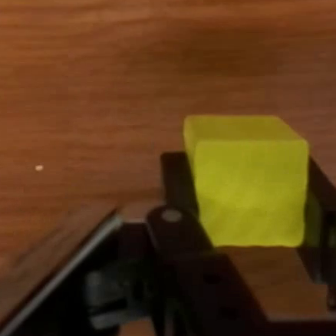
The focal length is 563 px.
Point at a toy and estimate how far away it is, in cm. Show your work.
Location: (252, 193)
Opposite edges: (193, 181), (307, 181)
Size in pixels = 307 - 193 = 114 px
Real size ≈ 2.9 cm
Depth = focal length · real size / size in pixels = 563 · 2.9 / 114 = 14.3 cm
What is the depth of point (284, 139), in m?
0.14
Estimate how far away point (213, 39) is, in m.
0.19
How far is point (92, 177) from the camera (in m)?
0.22
